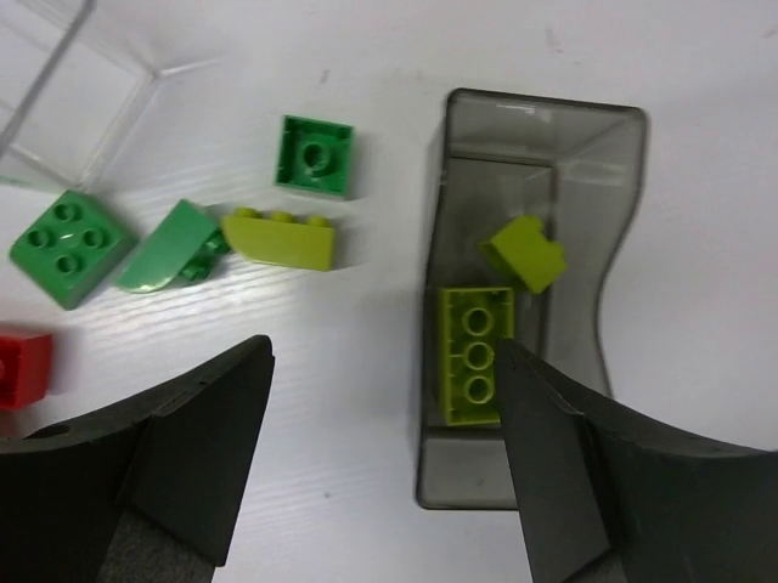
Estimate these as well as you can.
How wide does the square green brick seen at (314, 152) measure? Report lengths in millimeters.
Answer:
32
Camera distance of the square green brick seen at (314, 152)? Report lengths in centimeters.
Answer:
22.0
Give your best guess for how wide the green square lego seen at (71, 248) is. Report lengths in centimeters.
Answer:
4.4
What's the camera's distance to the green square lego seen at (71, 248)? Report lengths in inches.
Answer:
8.2
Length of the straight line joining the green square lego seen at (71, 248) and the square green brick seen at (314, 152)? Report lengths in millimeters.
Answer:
116
